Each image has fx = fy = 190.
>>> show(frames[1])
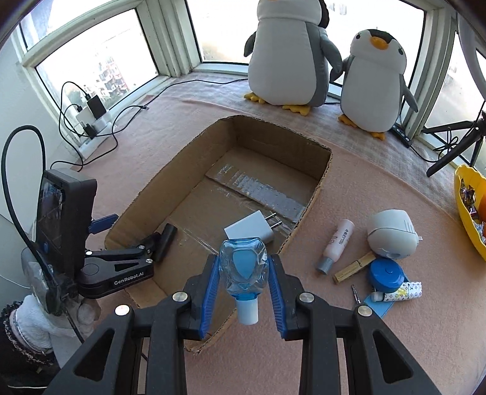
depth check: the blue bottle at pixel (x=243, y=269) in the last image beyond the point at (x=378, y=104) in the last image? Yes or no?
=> No
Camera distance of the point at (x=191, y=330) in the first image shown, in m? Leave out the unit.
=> 0.060
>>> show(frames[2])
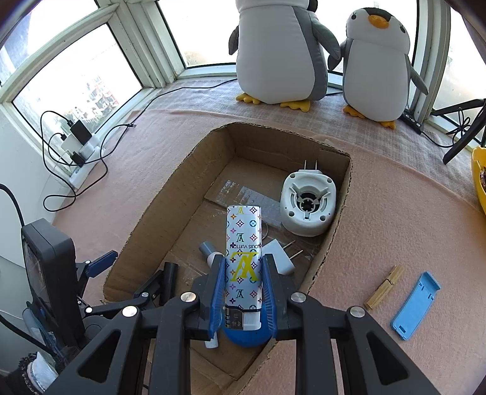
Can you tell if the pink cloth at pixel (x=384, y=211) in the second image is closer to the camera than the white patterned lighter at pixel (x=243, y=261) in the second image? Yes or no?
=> No
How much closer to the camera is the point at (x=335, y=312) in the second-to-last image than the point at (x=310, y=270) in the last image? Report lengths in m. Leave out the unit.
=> 0.101
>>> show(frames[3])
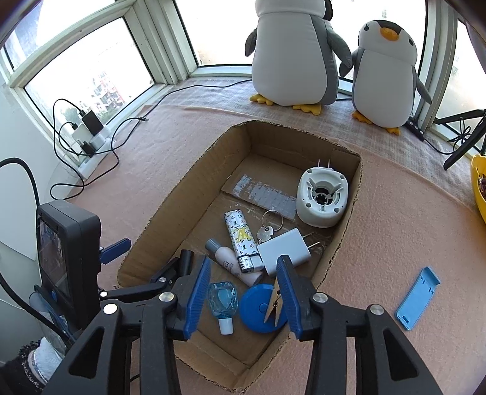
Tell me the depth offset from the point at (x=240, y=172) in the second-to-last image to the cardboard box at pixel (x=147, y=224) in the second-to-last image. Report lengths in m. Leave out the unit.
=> -0.068
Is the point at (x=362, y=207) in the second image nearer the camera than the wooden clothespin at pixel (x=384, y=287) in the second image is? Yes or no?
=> No
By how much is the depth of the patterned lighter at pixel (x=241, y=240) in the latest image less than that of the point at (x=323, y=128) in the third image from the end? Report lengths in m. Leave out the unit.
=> 0.133
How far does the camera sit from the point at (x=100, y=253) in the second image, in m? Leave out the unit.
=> 0.256
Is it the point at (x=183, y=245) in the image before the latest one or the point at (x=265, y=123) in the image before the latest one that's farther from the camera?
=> point at (x=265, y=123) in the image before the latest one
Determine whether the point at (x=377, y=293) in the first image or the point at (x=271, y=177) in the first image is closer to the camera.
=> point at (x=377, y=293) in the first image
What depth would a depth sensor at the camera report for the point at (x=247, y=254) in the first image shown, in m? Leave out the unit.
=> 0.106
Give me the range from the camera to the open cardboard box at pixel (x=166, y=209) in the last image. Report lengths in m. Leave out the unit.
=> 0.205
